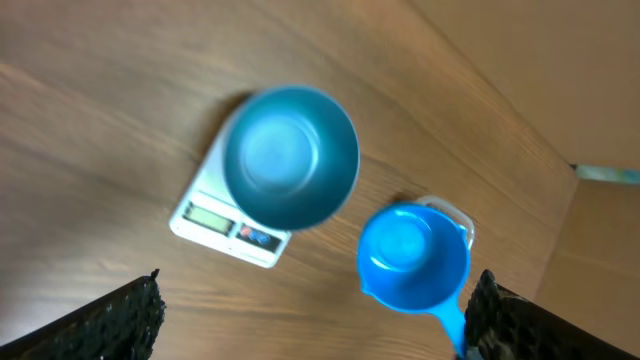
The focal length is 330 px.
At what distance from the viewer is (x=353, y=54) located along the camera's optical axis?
0.502 meters

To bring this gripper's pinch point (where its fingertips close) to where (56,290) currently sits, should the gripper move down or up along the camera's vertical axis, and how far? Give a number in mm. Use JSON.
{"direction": "down", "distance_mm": 90}

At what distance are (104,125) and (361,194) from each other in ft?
1.217

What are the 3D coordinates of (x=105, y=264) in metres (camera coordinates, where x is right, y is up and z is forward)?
(-0.257, -0.099, 0.384)

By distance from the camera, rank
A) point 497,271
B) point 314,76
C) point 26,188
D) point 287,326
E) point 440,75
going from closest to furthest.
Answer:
point 26,188, point 314,76, point 287,326, point 440,75, point 497,271

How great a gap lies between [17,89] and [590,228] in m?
1.110

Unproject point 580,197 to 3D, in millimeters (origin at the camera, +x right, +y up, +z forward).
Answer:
(684, -43, 847)

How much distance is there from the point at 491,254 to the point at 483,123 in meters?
0.299

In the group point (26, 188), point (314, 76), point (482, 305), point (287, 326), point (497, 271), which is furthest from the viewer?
point (497, 271)

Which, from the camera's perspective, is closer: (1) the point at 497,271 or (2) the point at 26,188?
(2) the point at 26,188

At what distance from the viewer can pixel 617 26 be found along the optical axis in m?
0.426

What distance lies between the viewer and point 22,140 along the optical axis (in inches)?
13.16

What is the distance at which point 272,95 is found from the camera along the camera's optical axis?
0.358 meters

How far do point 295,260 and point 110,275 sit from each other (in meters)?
0.243

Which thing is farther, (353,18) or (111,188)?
(353,18)

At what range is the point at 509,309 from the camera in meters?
0.079

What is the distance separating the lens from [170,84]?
0.391m

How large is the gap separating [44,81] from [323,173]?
1.064 ft

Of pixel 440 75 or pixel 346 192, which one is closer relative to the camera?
pixel 346 192

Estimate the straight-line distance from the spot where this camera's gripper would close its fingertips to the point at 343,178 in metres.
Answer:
0.326

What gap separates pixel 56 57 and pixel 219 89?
0.168m

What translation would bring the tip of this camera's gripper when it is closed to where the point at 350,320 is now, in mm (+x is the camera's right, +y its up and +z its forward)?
(53, -211, 475)

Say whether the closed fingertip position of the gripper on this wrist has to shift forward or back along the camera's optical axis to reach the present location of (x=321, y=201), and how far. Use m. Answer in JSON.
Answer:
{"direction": "forward", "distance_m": 0.325}

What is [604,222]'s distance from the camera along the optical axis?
787 mm

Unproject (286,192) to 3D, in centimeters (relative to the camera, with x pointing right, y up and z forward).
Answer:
(-4.6, -1.5, 43.5)

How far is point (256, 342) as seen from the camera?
49.1 cm

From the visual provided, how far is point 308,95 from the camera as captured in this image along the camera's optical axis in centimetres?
37.8
